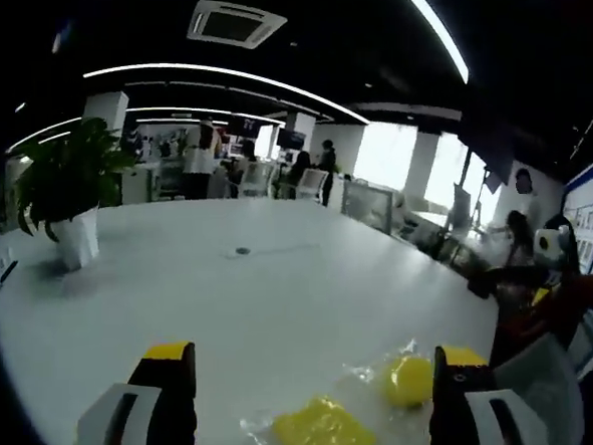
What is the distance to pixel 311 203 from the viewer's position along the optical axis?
1303 mm

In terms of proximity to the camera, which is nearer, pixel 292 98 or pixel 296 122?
pixel 292 98

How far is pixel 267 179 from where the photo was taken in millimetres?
2793

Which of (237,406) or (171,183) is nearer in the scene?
(237,406)

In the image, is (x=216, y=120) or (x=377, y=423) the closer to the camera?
(x=377, y=423)

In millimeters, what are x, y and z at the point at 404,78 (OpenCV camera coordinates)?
(1737, -2535, 2665)

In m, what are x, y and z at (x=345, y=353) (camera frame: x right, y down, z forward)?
(0.071, 0.194, 0.268)

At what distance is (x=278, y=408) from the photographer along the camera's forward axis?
171 millimetres

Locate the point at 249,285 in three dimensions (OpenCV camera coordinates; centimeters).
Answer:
(-9.4, 12.2, 39.9)

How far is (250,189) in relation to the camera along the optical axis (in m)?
2.686

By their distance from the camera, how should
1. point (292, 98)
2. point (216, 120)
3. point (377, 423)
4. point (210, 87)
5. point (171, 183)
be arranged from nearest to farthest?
point (377, 423) → point (171, 183) → point (210, 87) → point (292, 98) → point (216, 120)

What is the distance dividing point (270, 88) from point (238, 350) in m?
5.578

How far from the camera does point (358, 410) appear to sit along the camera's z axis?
172 millimetres

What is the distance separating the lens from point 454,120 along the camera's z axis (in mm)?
3065

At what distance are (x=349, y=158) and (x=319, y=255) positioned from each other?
18.719ft

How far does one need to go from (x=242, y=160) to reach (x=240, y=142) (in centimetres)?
64.8

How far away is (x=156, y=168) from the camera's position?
2.555m

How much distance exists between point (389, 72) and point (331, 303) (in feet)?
12.542

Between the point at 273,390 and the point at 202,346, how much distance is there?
0.116m

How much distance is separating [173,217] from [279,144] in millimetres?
3125

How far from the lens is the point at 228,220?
739 mm

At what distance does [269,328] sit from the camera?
299mm

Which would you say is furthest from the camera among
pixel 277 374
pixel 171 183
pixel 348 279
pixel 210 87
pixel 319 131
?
pixel 319 131
